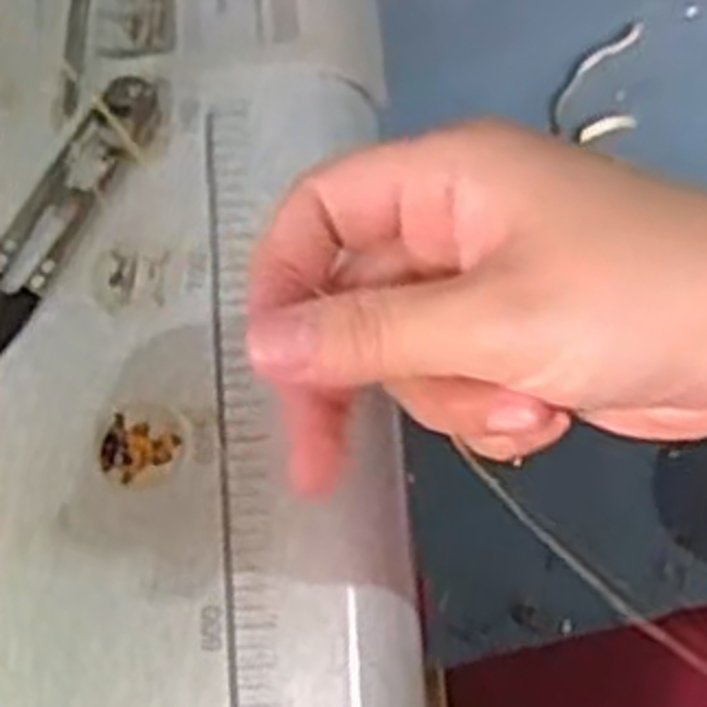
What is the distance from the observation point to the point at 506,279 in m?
0.296

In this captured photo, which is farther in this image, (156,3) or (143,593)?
(156,3)

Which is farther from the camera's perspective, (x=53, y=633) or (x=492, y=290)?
(x=53, y=633)

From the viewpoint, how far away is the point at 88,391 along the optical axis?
1.240ft

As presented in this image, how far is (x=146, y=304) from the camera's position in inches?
15.30

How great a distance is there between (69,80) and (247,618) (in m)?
0.168

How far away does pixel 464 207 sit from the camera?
12.41 inches

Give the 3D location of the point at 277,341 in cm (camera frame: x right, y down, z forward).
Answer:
(-1.7, -0.3, 30.8)

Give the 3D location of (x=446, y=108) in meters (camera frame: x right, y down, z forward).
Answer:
(0.083, -0.220, 1.305)

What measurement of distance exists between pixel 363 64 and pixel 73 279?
0.108m

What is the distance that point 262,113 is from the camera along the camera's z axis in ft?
1.349

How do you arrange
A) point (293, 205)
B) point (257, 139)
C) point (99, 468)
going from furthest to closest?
1. point (257, 139)
2. point (99, 468)
3. point (293, 205)

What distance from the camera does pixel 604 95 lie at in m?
1.201

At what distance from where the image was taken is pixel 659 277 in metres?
0.291

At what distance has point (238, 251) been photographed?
1.293 ft

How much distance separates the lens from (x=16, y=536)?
36.3 centimetres

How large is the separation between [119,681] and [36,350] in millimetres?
96

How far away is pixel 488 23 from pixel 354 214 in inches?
39.02

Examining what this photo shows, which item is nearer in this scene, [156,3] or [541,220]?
[541,220]

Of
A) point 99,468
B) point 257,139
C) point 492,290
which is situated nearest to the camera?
point 492,290

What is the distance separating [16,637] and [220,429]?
76mm

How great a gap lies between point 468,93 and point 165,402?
0.979 m

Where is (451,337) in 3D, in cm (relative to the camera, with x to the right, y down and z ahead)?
(2.0, -0.3, 29.4)
